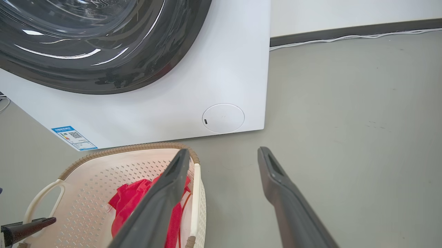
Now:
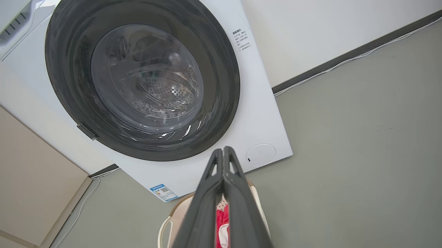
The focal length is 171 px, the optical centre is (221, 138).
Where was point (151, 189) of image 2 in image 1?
[54, 130]
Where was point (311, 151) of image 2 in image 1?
[285, 131]
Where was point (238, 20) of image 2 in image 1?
out of view
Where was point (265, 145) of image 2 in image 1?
[233, 107]
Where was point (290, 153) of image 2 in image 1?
[261, 126]
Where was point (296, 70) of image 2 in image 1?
[295, 25]
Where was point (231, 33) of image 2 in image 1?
out of view
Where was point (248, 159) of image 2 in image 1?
[205, 121]
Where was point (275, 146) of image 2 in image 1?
[245, 112]
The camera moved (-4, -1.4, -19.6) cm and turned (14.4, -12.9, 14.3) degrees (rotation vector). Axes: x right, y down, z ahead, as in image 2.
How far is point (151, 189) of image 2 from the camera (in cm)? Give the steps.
In image 1: (54, 130)
Lens distortion: too large to triangulate
Estimated depth ≈ 74.6 cm
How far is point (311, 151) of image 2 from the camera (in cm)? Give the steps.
In image 1: (285, 131)
Lens distortion: small
Without the rotation = (285, 131) rotated by (-14.4, 12.9, -14.3) degrees = (336, 153)
Disparity in x = 336 - 311 = 25 px
Pixels from centre = 336 - 221 = 115 px
Depth = (focal length * move right - pixels from centre * move ahead) / disparity = (171 * (-4) - 115 * (-19.6)) / 25 = (-684 - (-2254)) / 25 = 1570 / 25 = 62.8 cm
